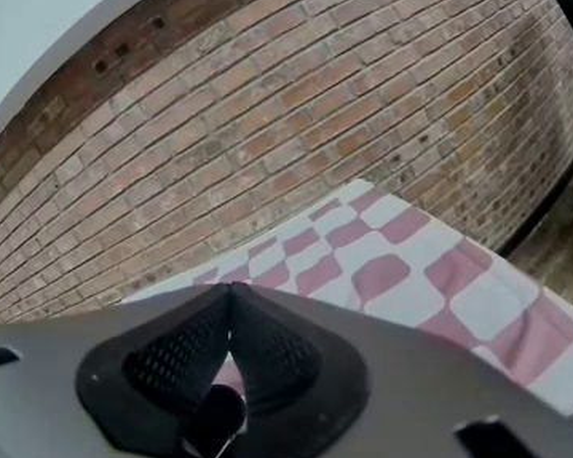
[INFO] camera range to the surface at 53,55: 0.29 meters
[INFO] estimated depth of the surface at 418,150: 0.65 meters
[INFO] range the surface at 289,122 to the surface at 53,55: 0.61 meters
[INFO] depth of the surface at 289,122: 0.56 meters
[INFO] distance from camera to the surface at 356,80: 0.54 meters
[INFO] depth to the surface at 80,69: 0.39 meters
